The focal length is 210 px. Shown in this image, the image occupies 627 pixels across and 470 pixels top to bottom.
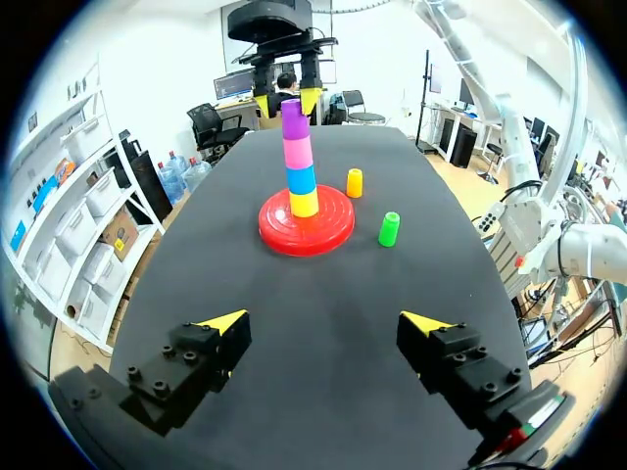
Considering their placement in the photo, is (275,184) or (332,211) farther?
(275,184)

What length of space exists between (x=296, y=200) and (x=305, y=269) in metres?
0.111

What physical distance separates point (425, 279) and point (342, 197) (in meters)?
0.209

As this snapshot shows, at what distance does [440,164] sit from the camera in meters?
2.318

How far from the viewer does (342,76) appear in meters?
2.328

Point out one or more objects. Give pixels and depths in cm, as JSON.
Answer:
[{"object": "purple cylinder", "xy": [292, 117], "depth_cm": 23.2}]

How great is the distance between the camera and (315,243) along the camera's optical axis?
0.310m

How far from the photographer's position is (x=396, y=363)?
0.650ft

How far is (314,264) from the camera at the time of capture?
306 mm

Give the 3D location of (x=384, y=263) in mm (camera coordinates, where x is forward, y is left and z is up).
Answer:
(302, -93, -37)

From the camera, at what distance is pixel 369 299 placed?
26.2cm

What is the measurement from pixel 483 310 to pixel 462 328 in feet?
0.842

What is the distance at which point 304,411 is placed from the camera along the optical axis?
0.537ft

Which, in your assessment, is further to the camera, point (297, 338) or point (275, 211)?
point (275, 211)

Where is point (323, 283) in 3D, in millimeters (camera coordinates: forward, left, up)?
(283, -1, -61)

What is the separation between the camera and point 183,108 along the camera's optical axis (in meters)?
1.888

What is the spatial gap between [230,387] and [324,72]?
3150 mm
